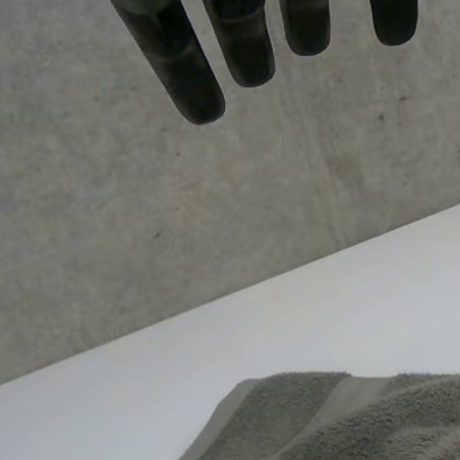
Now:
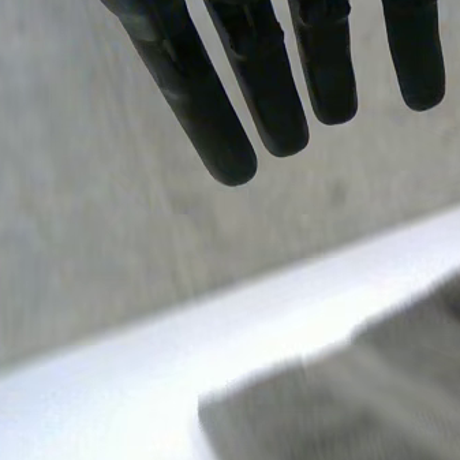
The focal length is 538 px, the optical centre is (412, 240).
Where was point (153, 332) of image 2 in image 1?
[321, 275]
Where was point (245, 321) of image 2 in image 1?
[398, 273]
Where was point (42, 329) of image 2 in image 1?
[236, 269]
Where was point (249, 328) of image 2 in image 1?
[403, 280]
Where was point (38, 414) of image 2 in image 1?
[259, 342]
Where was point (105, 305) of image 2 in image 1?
[280, 250]
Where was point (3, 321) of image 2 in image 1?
[209, 262]
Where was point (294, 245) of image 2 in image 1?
[426, 198]
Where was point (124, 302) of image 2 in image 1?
[293, 248]
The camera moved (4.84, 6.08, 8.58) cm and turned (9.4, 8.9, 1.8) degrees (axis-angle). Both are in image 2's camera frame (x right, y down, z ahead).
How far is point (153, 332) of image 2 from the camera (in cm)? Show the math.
Match in image 1: (321, 275)
Lens distortion: small
Without the rotation = (321, 275) rotated by (-9.4, -8.9, -1.8) degrees = (231, 373)
Shift in x = 231 − 153 = 78 px
Pixels from centre = 231 − 412 = -181 px
Depth = (focal length × move right − pixels from centre × move ahead) ÷ shift = (538 × 4.84 − (-181) × 8.58) ÷ 78 = (2603.92 − (-1552.98)) ÷ 78 = 4156.9 ÷ 78 = 53.3 cm
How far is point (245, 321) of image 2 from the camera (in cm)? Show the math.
Match in image 1: (398, 273)
Lens distortion: small
Without the rotation = (398, 273) rotated by (-9.4, -8.9, -1.8) degrees = (314, 367)
Shift in x = 314 − 245 = 69 px
Pixels from centre = 314 − 412 = -98 px
Depth = (focal length × move right − pixels from centre × move ahead) ÷ shift = (538 × 4.84 − (-98) × 8.58) ÷ 69 = (2603.92 − (-840.84)) ÷ 69 = 3444.76 ÷ 69 = 49.9 cm
